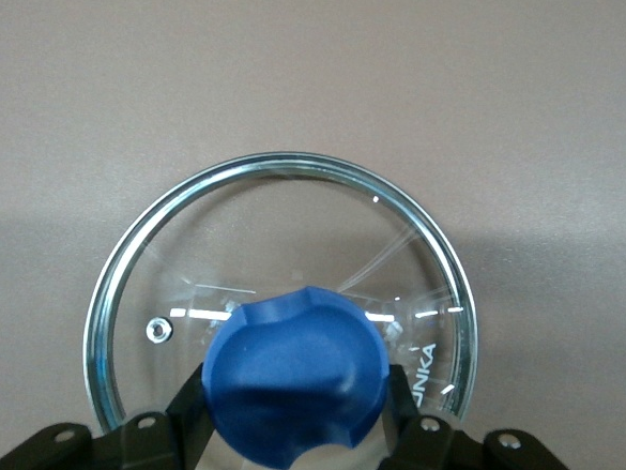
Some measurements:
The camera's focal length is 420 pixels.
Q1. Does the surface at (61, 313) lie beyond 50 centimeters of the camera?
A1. no

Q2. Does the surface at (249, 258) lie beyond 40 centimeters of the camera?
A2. no

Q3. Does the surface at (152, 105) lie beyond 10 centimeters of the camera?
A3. yes

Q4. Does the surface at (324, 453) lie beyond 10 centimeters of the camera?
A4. yes

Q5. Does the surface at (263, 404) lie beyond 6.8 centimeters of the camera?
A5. yes

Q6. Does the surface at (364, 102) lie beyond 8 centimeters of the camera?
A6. yes

